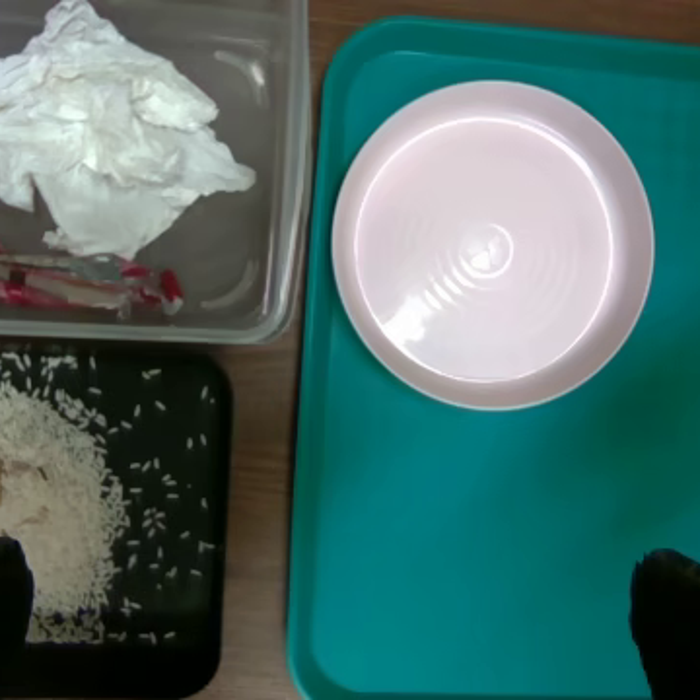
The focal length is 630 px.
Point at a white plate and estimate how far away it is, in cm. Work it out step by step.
Location: (494, 216)
Endpoints: (492, 82), (492, 409)
Size in pixels = 409 − 82 = 327 px
Actual size ≈ 18.8 cm
Distance from the camera = focal length × actual size ÷ size in pixels = 630 × 18.8 ÷ 327 = 36.2 cm
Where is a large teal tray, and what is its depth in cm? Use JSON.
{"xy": [481, 518], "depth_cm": 38.2}
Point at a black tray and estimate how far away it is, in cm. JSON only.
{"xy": [131, 667], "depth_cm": 36.5}
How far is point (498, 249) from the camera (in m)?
0.378
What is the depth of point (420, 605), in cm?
38.0
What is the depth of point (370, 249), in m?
0.370
